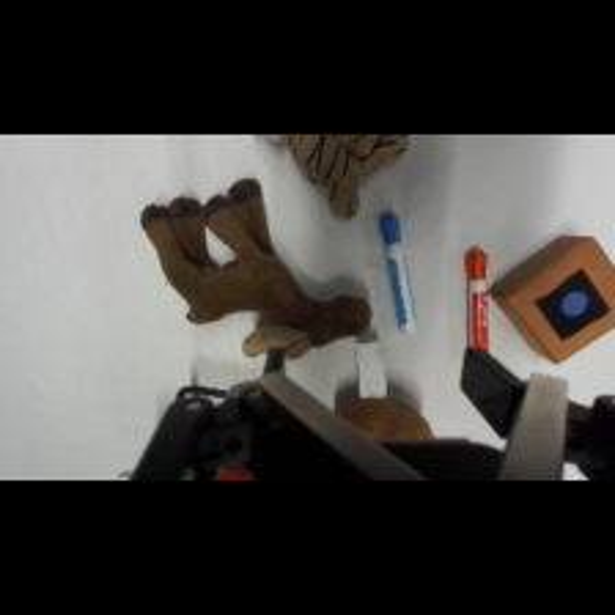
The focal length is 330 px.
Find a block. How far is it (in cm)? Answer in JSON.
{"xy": [561, 300], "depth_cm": 29.8}
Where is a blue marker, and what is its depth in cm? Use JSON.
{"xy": [388, 223], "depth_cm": 31.8}
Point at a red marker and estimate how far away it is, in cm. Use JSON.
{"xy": [476, 262], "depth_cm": 32.0}
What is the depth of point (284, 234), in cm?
34.0
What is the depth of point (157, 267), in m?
0.357
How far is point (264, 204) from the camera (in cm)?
33.5
